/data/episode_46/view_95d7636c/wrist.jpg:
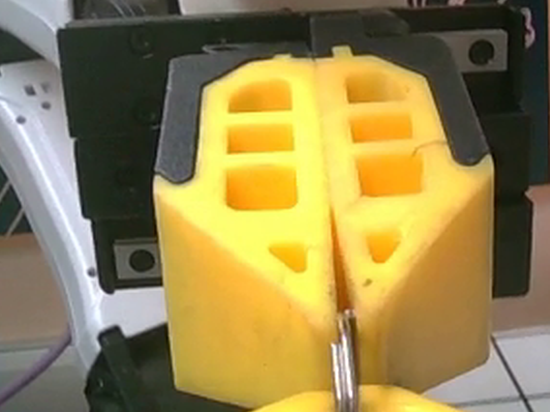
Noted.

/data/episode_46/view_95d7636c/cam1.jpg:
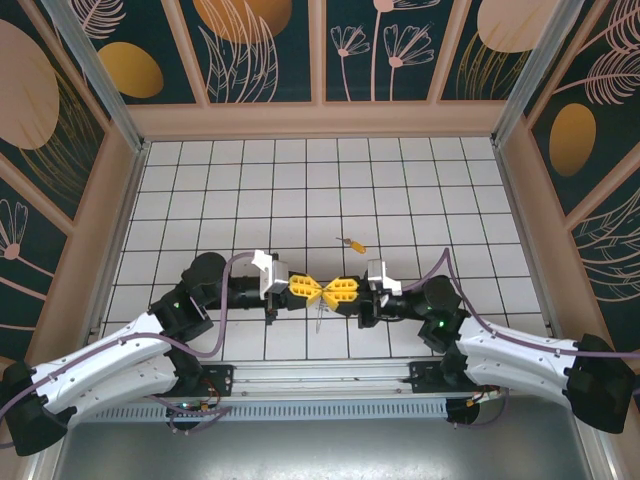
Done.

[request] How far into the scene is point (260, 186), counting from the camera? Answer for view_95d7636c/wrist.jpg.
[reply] 4.5 inches
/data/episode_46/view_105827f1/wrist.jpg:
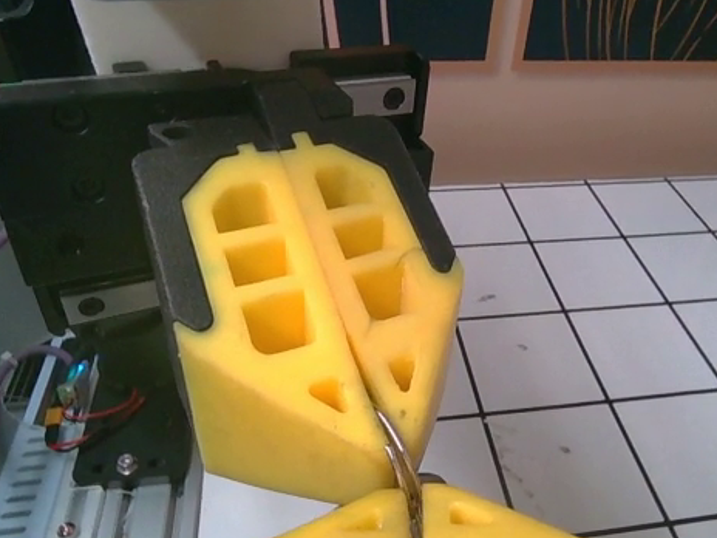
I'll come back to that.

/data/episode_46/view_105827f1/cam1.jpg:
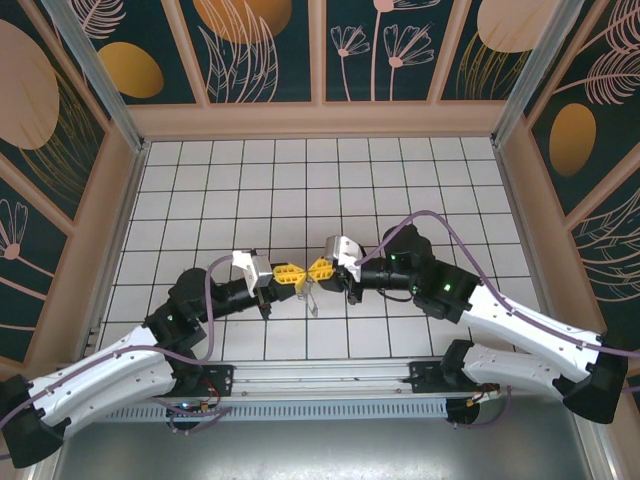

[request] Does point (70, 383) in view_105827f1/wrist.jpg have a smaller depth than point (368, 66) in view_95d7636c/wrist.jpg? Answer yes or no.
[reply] no
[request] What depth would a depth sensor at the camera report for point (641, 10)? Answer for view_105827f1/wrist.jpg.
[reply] 25.5 inches
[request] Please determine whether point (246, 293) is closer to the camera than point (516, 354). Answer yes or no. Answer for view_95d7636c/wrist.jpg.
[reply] yes
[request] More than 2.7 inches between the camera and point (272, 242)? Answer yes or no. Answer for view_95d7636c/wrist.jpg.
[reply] yes
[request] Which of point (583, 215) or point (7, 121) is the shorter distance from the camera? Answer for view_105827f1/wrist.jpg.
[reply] point (7, 121)
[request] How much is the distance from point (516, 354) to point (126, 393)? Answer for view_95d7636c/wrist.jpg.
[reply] 14.8 inches
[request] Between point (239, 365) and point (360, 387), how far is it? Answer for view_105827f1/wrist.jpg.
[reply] 0.7 inches
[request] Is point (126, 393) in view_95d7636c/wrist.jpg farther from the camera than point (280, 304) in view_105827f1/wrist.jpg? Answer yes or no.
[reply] yes
